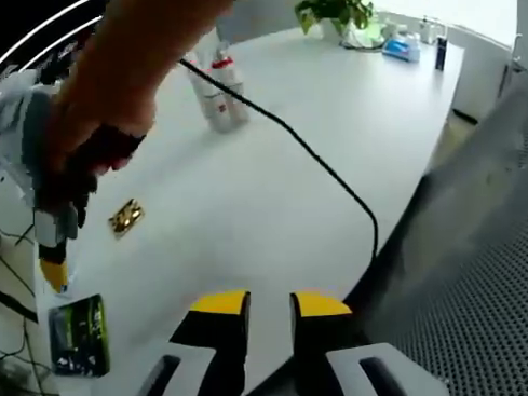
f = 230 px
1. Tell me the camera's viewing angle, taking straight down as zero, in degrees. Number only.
42
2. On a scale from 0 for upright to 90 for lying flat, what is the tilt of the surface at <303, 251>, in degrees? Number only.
90
